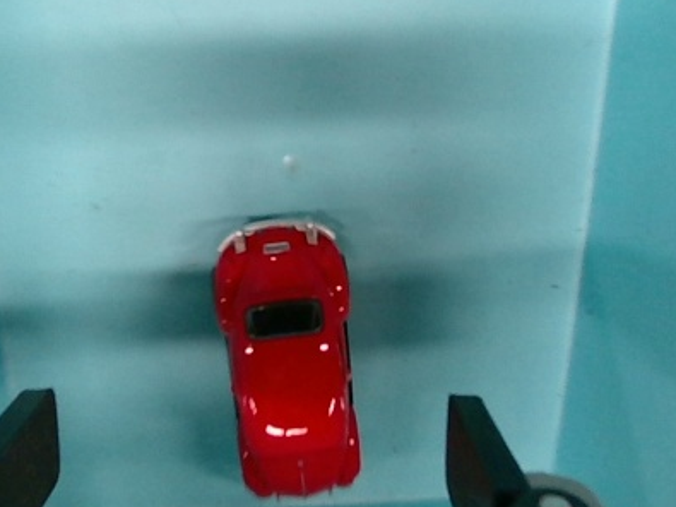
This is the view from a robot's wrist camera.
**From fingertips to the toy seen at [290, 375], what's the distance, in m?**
I estimate 0.05 m.

